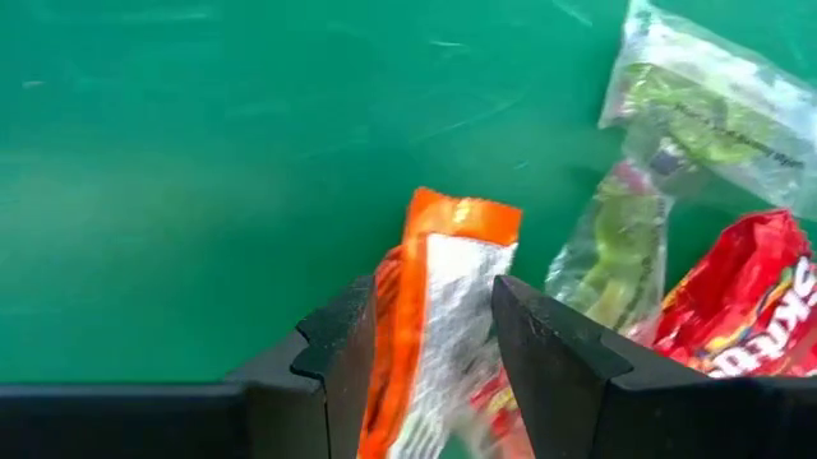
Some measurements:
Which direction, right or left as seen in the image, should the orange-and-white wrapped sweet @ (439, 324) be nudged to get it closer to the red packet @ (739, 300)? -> Right.
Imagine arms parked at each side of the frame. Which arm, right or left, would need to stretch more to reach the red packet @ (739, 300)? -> Left.
